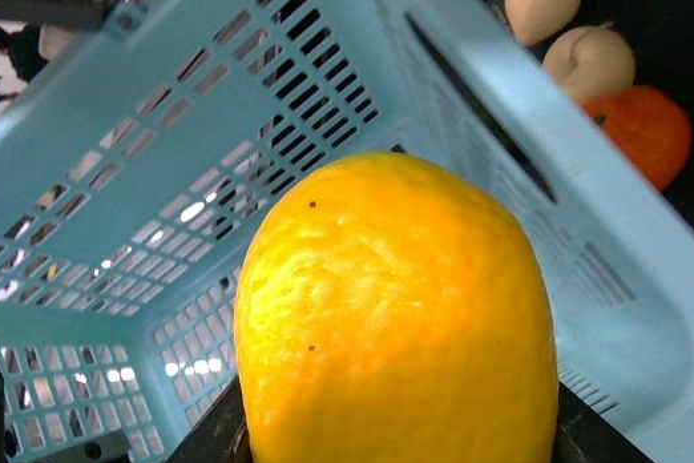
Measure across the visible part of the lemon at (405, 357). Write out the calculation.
Physical size ≈ 4.5 cm
Endpoints: (235, 357), (555, 357)
Size in the image = 555 - 235 = 320 px
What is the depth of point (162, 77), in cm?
27.9
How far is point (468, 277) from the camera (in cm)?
6.8
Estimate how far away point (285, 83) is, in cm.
32.2
